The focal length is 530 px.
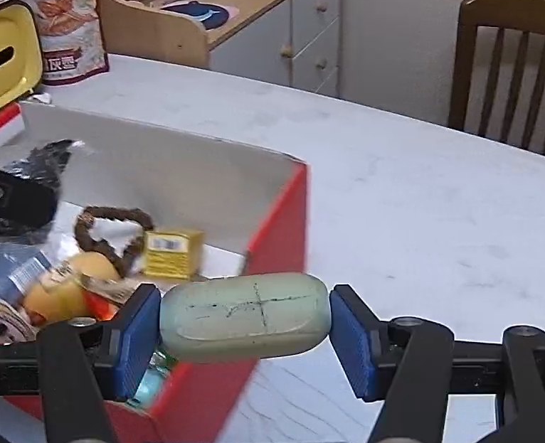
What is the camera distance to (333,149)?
556mm

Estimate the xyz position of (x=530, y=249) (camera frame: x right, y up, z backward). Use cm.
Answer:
(23.1, -2.9, -43.8)

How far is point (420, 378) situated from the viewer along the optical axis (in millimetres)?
78

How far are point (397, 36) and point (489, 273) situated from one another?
2.961ft

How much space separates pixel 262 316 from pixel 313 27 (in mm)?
1020

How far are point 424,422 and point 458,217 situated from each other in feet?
1.426

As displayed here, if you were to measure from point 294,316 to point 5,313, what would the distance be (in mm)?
274

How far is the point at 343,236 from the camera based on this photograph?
0.461 metres

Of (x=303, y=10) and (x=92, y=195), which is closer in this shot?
(x=92, y=195)

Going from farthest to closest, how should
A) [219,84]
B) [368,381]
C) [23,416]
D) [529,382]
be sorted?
[219,84]
[23,416]
[368,381]
[529,382]

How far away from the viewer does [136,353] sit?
10.6 cm

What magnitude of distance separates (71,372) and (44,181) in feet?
0.564

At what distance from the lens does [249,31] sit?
0.810 meters

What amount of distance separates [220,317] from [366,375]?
4.8 cm

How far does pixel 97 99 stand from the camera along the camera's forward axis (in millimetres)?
656

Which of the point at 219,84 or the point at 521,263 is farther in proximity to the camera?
the point at 219,84

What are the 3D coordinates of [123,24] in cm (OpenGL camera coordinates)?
(-22.1, 29.0, -73.1)

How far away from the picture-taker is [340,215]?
48.0cm

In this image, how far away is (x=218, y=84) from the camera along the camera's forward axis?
2.199 feet

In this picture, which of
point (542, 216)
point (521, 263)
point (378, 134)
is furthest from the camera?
point (378, 134)

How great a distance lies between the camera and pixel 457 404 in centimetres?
33.3

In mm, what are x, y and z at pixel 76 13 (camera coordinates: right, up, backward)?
(-259, 272, -632)

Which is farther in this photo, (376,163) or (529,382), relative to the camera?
(376,163)
